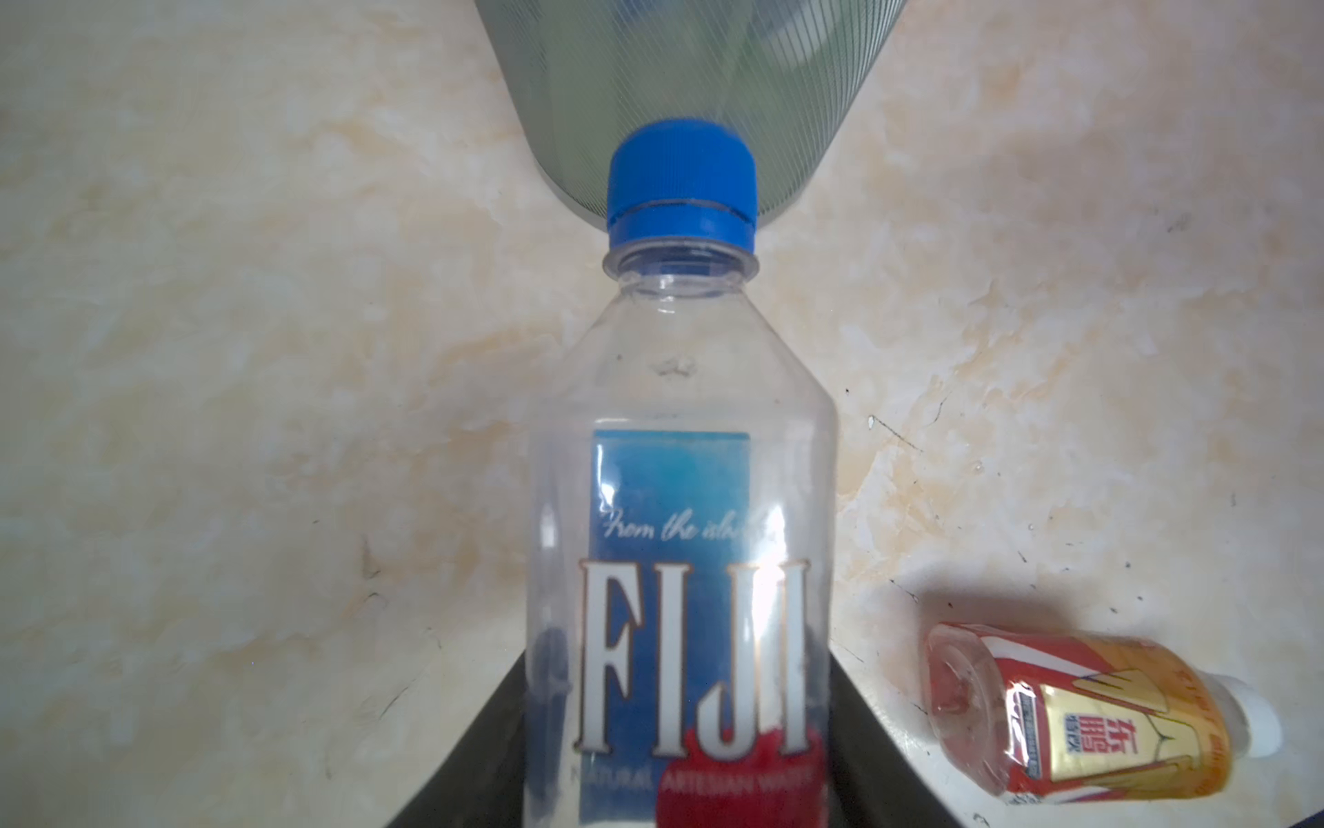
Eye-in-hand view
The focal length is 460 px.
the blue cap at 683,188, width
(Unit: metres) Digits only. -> 0.028
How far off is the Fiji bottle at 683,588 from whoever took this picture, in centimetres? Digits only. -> 6.1
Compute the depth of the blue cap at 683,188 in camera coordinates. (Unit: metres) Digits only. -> 0.082
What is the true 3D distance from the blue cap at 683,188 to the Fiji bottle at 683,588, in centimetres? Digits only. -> 6.1
